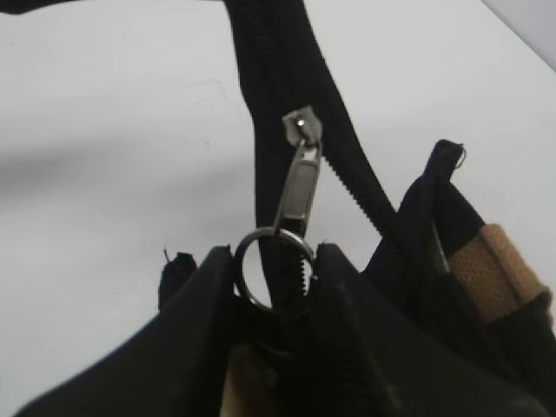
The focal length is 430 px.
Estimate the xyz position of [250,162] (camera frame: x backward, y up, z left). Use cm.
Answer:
(-36.3, 2.6, 2.5)

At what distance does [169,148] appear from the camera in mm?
375

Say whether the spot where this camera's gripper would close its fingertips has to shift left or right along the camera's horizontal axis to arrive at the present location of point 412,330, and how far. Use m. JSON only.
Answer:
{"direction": "right", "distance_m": 0.025}

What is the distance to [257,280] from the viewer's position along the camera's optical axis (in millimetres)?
312

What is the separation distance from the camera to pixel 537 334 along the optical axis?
0.118 m

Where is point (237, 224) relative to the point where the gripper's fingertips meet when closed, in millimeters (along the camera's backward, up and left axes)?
(-211, 1, 32)

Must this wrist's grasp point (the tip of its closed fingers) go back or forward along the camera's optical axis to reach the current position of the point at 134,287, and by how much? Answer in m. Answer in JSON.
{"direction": "forward", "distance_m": 0.191}

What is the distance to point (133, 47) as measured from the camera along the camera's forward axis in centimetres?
44.6

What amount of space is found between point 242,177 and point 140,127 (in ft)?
0.369

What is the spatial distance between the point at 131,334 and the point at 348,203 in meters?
0.185

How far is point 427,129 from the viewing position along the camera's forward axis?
37.5 cm

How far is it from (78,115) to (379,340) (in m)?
0.397

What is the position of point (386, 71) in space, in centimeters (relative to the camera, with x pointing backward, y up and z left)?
(-41.3, 11.7, -10.2)

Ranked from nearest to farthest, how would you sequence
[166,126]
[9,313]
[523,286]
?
[523,286] < [9,313] < [166,126]

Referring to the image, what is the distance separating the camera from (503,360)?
12.1 cm

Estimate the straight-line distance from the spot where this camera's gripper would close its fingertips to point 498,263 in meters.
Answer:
0.065

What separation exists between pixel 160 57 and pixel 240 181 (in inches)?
6.93

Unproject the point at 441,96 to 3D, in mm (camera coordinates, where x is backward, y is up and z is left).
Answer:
(-394, 88, -149)

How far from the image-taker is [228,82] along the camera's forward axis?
0.412 metres

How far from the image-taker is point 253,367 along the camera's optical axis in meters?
0.116

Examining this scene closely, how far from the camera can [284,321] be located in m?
0.118

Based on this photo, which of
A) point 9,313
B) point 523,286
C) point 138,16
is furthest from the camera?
point 138,16

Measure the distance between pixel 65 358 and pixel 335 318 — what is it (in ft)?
0.864

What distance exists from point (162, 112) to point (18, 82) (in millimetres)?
158

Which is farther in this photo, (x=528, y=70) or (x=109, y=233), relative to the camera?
(x=528, y=70)

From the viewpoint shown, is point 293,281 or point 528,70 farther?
point 528,70
